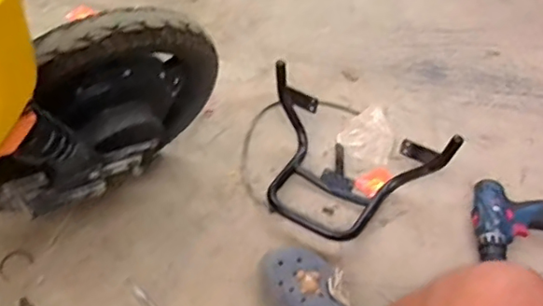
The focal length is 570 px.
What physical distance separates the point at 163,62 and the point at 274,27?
1.614 ft

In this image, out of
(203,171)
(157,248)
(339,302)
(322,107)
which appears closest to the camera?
(339,302)

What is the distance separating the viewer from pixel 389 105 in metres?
1.137

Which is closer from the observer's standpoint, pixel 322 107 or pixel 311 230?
pixel 311 230

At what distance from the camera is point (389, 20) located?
1.321 metres

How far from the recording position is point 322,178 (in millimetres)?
993

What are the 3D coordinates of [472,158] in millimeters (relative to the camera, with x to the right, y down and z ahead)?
(366, 9, 1031)

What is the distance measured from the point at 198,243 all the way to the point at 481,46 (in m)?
0.837

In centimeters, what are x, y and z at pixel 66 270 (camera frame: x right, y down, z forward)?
(-31.0, 17.7, 85.8)

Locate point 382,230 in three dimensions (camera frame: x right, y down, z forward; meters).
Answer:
(0.183, 0.129, 0.935)

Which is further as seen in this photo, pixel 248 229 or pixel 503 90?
pixel 503 90

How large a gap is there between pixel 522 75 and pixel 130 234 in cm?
90.0

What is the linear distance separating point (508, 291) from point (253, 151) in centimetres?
70.4

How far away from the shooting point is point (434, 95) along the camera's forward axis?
1175mm

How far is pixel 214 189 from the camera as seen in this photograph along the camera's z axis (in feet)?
3.200

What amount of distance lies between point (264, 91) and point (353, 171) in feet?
0.829

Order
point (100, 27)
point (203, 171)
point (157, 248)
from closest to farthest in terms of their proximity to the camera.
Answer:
point (100, 27) → point (157, 248) → point (203, 171)

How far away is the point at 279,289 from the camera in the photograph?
77.7 centimetres

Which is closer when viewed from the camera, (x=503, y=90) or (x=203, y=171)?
(x=203, y=171)

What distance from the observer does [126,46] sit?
0.693 metres

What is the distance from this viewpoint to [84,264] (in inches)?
34.13

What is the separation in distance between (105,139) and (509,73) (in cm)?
90.4

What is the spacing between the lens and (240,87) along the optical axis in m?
1.162
